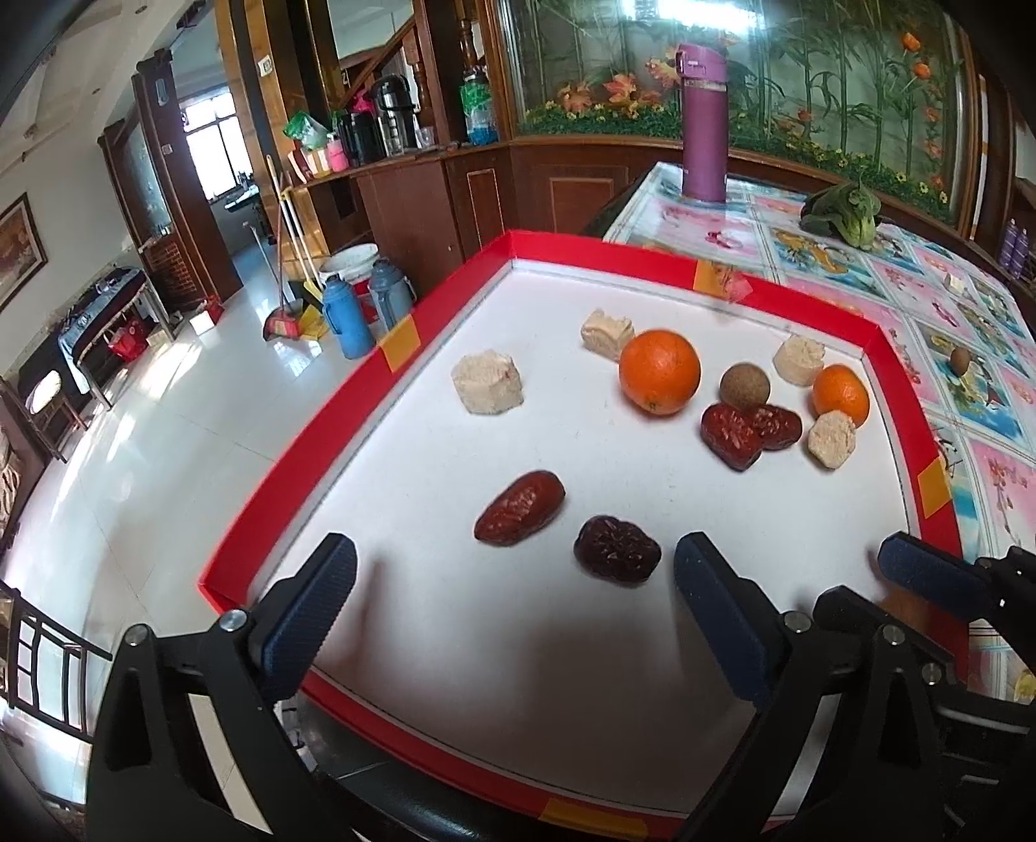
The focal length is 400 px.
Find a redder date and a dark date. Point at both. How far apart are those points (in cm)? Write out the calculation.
Redder date: at (534, 498), depth ≈ 12.5 cm
Dark date: at (613, 548), depth ≈ 11.0 cm
Difference in the image plane ≈ 2.6 cm
Depth difference = 12.5 - 11.0 = 1.5 cm
Distance = √(difference in the image plane² + depth difference²) = √(2.6² + 1.5²) = 3.0 cm
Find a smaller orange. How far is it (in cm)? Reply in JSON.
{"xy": [836, 387], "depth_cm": 13.6}
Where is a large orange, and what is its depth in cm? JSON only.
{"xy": [660, 370], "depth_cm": 14.1}
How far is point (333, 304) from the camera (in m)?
1.400
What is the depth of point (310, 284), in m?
1.759
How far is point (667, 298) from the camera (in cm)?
23.1
